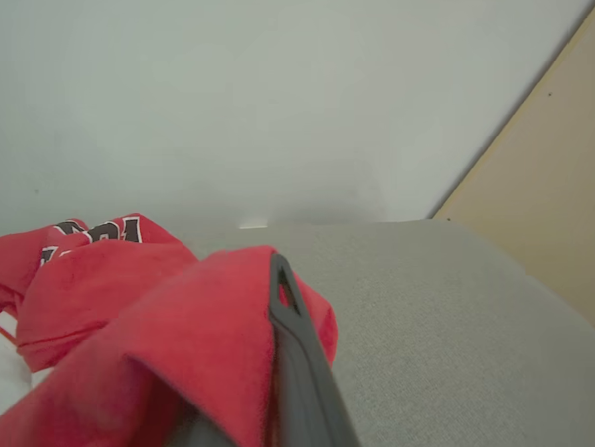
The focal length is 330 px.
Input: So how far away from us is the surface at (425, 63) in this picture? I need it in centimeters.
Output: 68.1 centimeters
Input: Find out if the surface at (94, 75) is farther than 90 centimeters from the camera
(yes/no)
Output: no
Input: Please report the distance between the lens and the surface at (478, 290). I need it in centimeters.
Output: 47.3 centimeters
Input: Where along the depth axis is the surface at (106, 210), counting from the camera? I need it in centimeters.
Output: 52.7 centimeters
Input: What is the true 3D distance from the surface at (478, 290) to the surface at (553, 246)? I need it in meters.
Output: 0.457 meters
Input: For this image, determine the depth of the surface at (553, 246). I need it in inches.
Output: 30.8 inches
